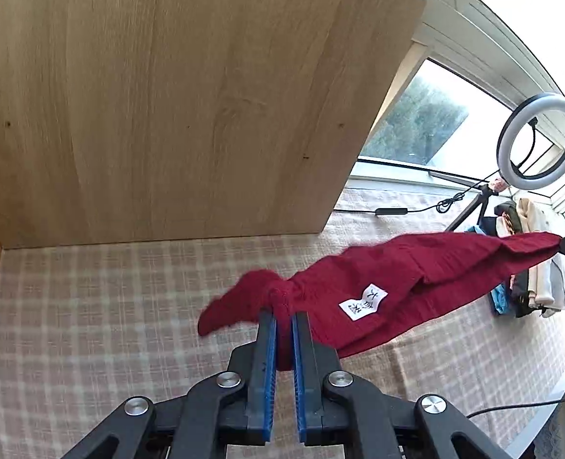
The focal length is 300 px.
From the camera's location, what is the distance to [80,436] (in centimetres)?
23.5

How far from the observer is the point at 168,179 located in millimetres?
361

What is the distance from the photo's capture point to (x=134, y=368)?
1.009 ft

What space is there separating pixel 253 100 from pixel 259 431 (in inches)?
12.57

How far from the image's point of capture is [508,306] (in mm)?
532

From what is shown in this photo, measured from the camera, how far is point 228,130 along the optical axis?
33.5cm

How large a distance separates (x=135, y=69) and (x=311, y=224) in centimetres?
35.9

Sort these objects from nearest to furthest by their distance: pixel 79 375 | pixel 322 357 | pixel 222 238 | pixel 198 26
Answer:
pixel 322 357 < pixel 198 26 < pixel 79 375 < pixel 222 238

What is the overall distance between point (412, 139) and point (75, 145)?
0.65 meters

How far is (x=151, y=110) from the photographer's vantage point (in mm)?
283

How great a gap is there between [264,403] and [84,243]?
1.429 ft

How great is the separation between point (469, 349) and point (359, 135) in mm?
453

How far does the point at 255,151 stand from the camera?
1.216 ft

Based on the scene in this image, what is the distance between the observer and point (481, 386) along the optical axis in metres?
0.44

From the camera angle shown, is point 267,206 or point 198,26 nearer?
point 198,26

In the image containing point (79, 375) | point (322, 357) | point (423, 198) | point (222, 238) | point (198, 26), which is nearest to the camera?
point (322, 357)

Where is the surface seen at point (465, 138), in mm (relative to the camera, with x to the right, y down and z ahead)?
(466, -239, 644)

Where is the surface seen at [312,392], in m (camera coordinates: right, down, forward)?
(0.008, 0.042, 0.070)

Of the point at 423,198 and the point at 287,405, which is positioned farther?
the point at 423,198

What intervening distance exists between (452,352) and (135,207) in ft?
1.90

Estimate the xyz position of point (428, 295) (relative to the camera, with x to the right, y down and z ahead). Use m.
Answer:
(0.088, 0.038, 0.162)

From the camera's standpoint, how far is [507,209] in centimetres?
55.3

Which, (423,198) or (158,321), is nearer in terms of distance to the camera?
(158,321)
